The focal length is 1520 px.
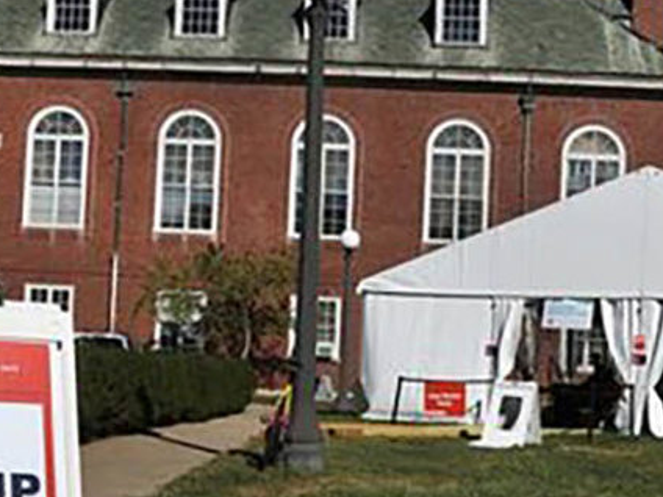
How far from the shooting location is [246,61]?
138ft

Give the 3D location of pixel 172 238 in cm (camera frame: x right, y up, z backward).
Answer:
(-441, 27, -4235)

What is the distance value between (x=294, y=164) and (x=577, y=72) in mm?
8072

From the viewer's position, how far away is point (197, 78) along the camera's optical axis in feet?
139

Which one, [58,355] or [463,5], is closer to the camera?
[58,355]

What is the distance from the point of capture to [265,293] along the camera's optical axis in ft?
126

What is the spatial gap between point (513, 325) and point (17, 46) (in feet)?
66.2

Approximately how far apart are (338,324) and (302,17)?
8925 mm

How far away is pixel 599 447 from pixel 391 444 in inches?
147

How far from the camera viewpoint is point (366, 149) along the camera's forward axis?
139ft

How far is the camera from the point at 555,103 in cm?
4199

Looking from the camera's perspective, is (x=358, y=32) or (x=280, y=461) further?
(x=358, y=32)

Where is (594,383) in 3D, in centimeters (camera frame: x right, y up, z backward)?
(491, -252, -2829)

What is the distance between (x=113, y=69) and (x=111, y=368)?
2380 cm

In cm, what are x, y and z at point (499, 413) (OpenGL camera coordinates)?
(246, -242, -2218)

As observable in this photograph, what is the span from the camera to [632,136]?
41663 mm

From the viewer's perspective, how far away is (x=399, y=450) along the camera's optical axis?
19.8m

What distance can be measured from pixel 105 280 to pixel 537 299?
17.1 meters

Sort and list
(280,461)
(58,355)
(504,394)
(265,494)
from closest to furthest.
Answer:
(58,355)
(265,494)
(280,461)
(504,394)

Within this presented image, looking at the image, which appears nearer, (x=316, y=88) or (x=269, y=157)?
(x=316, y=88)

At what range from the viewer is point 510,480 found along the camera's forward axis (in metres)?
15.6

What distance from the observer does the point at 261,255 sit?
129ft

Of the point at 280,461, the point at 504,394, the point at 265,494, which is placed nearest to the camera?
the point at 265,494
